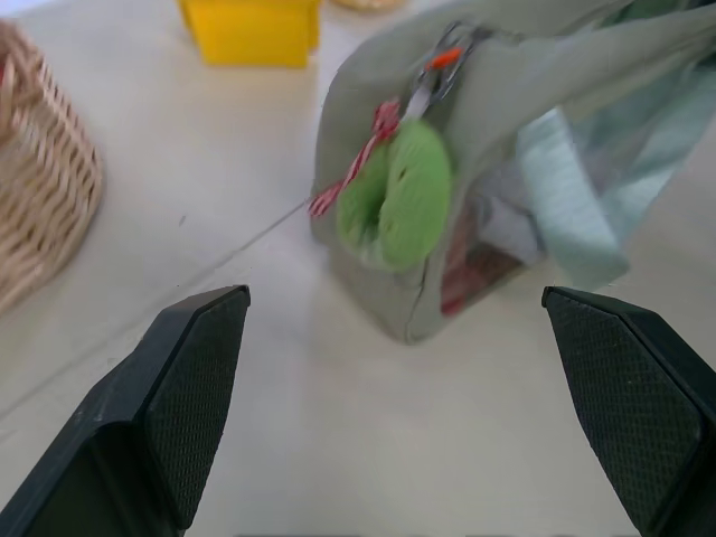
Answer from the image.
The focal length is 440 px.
estimated depth of the green plush keychain at (393, 200) (centimeters) ... 15.4
less depth (the spot at pixel (36, 135) vs the spot at pixel (597, 91)) ... spot at pixel (597, 91)
the spot at pixel (64, 309) depth estimate (centimeters) ... 25.6
depth reading for the spot at pixel (219, 278) (centimeters) ... 27.5
depth to the spot at pixel (20, 169) (centimeters) ... 22.0
the spot at pixel (416, 93) depth (from camera) (centimeters) ... 15.8
